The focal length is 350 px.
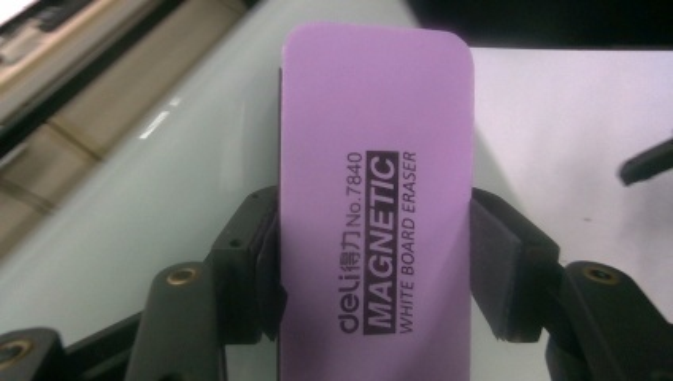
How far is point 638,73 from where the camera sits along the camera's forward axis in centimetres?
36.8

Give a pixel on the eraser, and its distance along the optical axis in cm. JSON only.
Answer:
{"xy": [378, 197], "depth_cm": 8.3}

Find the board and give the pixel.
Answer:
[149,197]

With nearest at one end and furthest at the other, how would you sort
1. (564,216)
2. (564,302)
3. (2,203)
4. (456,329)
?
(564,302), (456,329), (564,216), (2,203)

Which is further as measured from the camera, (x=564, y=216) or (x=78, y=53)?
(x=78, y=53)

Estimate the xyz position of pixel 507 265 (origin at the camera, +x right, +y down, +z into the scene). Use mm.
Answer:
(36, 16, 72)

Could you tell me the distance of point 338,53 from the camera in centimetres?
8.4

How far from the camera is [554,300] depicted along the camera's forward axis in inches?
2.69

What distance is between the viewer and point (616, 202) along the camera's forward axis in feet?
0.99

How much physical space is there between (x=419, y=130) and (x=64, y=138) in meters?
1.54

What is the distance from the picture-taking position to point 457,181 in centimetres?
8.5

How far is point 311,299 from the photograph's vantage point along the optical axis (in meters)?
0.08

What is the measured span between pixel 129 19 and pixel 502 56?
53.11 inches

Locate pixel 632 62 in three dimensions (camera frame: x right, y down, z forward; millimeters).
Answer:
(328, -142, 379)

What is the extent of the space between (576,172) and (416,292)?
32.9 centimetres

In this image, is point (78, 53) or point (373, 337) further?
point (78, 53)

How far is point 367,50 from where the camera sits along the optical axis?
85 millimetres

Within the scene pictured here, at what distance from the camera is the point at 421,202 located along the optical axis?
84 mm

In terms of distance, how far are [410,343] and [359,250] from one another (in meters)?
0.03
